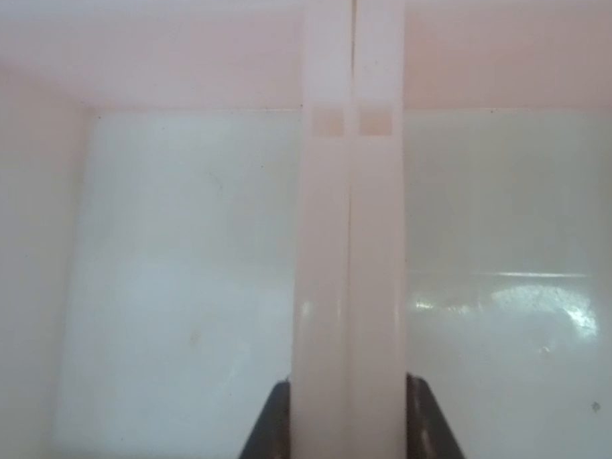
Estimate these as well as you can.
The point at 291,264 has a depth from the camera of 166 millimeters.
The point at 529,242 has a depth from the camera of 153 millimeters.
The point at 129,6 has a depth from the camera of 99 millimeters.
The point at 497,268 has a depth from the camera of 155 millimeters.
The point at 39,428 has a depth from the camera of 175 millimeters.
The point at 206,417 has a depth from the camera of 171 millimeters.
